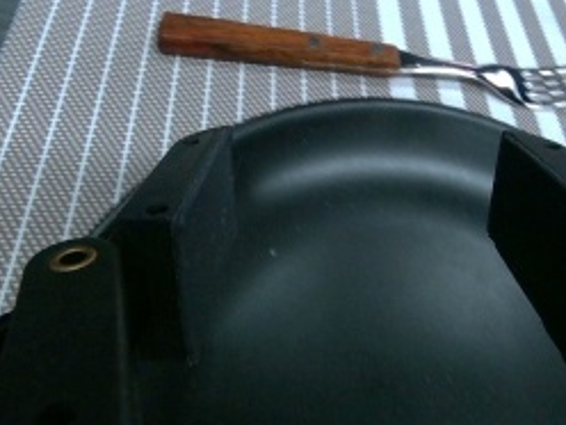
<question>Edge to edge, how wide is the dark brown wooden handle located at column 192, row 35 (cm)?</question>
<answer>Best guess: 1.5 cm.</answer>
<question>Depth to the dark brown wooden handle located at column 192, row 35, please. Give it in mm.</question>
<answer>I'd estimate 194 mm.</answer>
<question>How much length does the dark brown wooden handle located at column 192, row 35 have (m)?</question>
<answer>It measures roughly 0.098 m.</answer>
